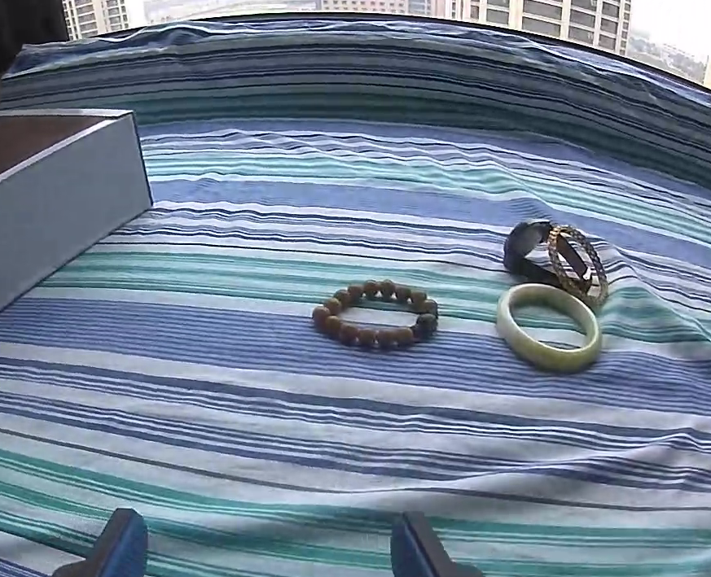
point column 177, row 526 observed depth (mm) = 197
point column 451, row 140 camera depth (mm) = 606
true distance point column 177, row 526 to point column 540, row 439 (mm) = 193
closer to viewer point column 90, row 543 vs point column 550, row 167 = point column 90, row 543
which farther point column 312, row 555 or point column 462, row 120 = point column 462, row 120
